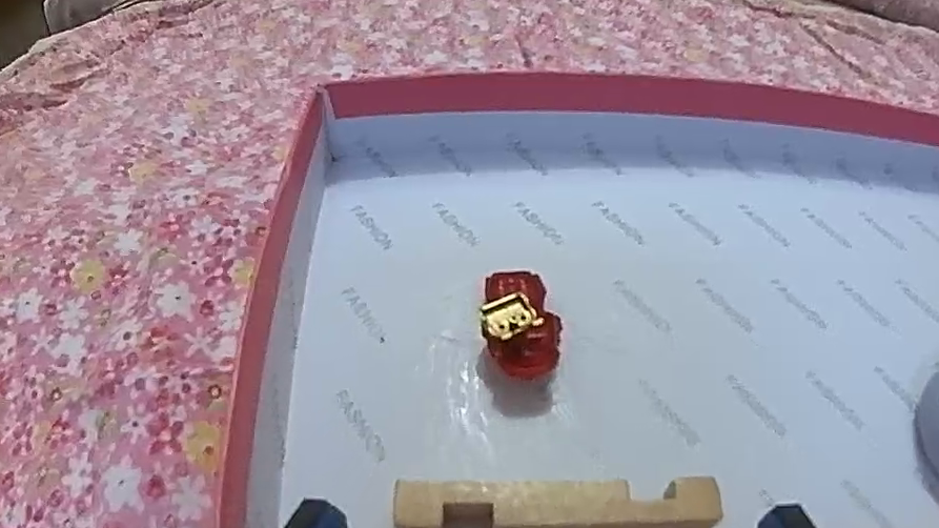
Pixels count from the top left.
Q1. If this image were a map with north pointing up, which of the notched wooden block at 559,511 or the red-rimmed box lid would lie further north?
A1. the red-rimmed box lid

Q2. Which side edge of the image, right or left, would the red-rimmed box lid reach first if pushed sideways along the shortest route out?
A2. left

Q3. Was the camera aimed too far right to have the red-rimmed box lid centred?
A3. yes

